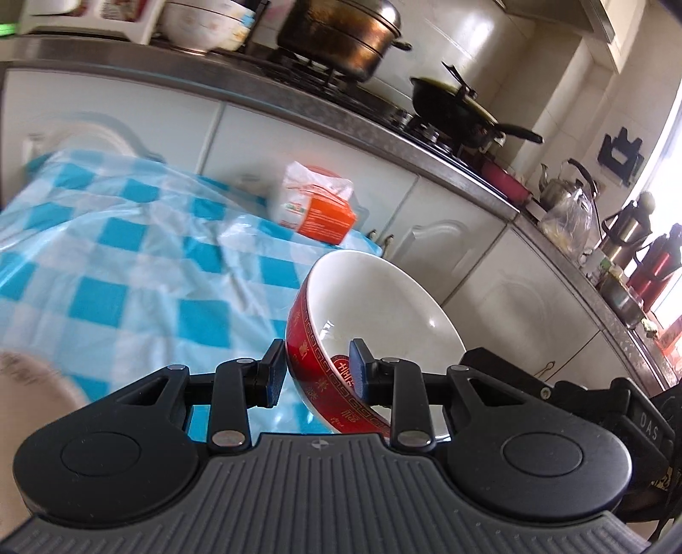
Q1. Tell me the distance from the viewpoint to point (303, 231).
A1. roughly 47.6 centimeters

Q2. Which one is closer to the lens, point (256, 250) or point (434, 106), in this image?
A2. point (256, 250)

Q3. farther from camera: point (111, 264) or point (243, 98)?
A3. point (243, 98)

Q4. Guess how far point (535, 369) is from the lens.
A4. roughly 69.8 centimeters

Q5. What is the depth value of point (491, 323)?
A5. roughly 82.2 centimeters

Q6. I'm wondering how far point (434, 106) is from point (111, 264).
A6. roughly 77.9 centimeters

